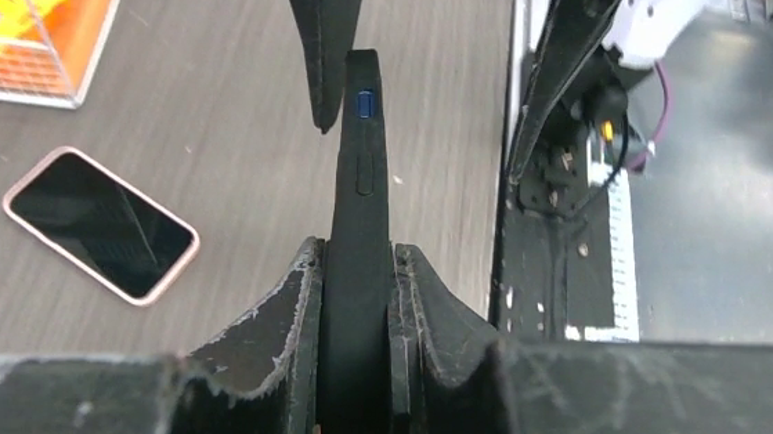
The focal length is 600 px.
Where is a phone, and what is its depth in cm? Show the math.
Location: (71, 202)
Endpoints: (73, 262), (128, 185)
Size in pixels = √((128 - 73)² + (262 - 185)²) = 95 px
Physical size ≈ 7.5 cm
Distance from the camera = focal length × physical size / size in pixels = 600 × 7.5 / 95 = 47.4 cm
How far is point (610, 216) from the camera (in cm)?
58.2
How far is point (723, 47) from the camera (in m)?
0.729
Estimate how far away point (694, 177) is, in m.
0.623
